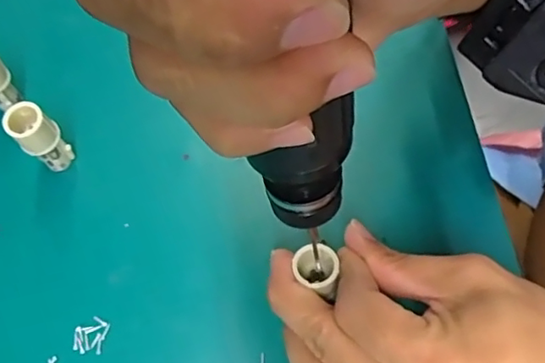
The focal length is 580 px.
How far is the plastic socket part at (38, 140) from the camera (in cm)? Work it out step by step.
Edges: (10, 106), (69, 166)
Physical size: about 4.2 cm
Size in the image = sqrt((69 - 10)^2 + (166 - 106)^2) = 84 px
Distance from the camera = focal length * physical size / size in the image = 580 * 4.2 / 84 = 29.0 cm
